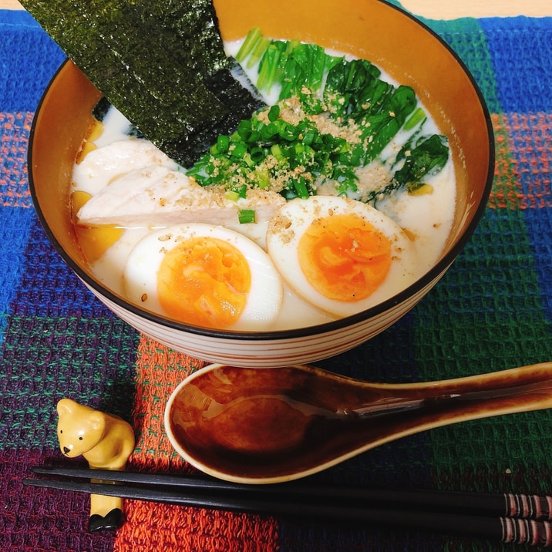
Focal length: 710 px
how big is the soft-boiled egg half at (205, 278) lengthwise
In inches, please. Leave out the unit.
2.1

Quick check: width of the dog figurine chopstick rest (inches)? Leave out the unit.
0.8

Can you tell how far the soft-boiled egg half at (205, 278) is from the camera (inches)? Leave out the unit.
9.4

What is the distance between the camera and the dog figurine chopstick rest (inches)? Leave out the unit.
8.8

